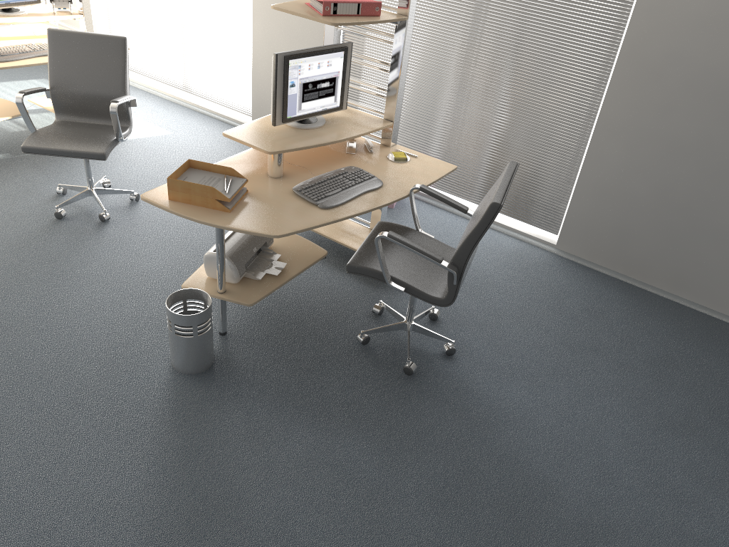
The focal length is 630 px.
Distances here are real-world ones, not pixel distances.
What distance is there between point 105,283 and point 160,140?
199 cm

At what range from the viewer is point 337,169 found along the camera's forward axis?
11.1ft

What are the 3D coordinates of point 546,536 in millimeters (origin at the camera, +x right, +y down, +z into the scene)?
(734, 1061, 2546)

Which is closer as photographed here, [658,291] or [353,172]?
[353,172]

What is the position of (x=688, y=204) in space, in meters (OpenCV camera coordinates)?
(1.94, -0.41, 3.77)

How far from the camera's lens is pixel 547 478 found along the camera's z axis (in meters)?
2.78

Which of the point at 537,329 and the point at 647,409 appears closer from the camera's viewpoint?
the point at 647,409

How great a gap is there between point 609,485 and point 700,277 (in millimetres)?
1765

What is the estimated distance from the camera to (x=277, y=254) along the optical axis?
347 cm

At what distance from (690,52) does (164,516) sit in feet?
11.4

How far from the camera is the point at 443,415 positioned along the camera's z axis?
3027 millimetres

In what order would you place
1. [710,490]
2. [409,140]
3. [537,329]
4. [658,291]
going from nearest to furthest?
[710,490] → [537,329] → [658,291] → [409,140]

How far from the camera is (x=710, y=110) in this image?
350 centimetres

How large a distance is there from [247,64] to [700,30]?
344 cm

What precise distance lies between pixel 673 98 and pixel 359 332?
2.21 metres

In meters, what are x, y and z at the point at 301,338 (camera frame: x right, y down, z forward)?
(-0.34, 0.35, 3.37)

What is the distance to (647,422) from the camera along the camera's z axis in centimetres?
314

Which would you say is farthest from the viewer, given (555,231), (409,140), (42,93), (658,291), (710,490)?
(42,93)

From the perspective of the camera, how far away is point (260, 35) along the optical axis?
504 cm

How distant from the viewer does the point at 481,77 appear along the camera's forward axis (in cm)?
422

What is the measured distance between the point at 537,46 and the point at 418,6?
0.87 m

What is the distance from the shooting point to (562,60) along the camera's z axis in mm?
3892

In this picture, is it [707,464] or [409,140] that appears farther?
[409,140]
